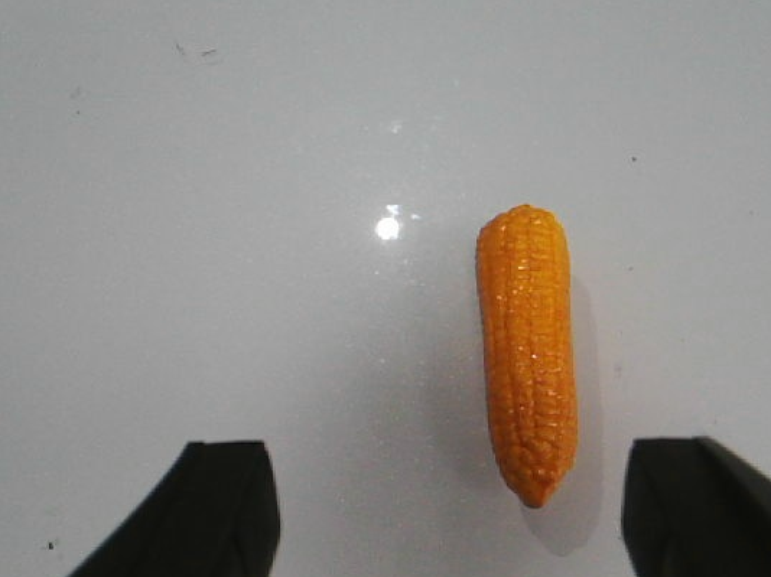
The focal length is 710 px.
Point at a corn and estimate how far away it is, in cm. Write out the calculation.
Pixel: (521, 254)
Edge pixels: (518, 207), (541, 504)
Apparent size = sqrt((541 - 518)**2 + (504 - 207)**2) = 298 px
Physical size ~ 13.3 cm
Distance = focal length * physical size / apparent size = 710 * 13.3 / 298 = 31.7 cm
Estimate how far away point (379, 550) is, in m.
0.322
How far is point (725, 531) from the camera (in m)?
0.090
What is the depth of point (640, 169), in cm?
37.8
